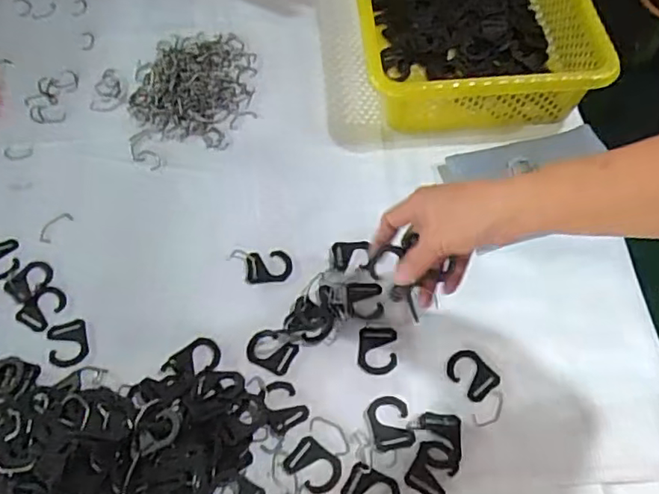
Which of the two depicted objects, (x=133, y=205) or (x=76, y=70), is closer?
(x=133, y=205)

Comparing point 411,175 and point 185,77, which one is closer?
point 411,175

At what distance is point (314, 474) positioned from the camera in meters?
0.480

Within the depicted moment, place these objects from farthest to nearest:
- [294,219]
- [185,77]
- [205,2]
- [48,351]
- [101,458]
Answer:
[205,2]
[185,77]
[294,219]
[48,351]
[101,458]

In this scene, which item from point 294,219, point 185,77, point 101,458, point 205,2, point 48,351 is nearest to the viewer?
point 101,458

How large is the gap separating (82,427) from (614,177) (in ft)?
1.402

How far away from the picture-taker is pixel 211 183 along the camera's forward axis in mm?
631

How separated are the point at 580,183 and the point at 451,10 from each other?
18.23 inches

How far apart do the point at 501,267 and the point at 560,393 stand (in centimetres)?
12.6

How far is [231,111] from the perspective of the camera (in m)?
0.690

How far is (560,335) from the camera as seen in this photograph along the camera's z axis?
0.541 metres

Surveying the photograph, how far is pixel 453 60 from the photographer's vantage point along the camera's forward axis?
0.715 metres

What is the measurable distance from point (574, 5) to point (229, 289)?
0.492m

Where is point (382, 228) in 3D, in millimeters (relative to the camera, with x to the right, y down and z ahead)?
(44, -15, 487)

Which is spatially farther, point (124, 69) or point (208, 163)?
point (124, 69)

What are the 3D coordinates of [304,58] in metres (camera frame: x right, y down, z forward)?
(-0.031, -0.237, 0.737)

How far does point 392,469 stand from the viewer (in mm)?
481

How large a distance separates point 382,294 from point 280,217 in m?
0.140

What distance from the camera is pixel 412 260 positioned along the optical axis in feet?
1.504

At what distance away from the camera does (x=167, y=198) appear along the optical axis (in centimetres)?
62.7

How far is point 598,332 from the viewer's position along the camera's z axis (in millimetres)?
537

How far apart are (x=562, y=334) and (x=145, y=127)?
500 millimetres

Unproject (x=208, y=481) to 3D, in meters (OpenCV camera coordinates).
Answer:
(-0.096, 0.185, 0.463)
